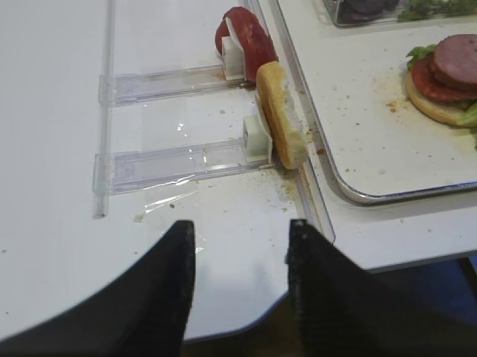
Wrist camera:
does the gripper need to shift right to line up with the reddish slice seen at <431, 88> Yep.
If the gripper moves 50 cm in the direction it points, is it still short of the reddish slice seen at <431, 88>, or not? Nope.
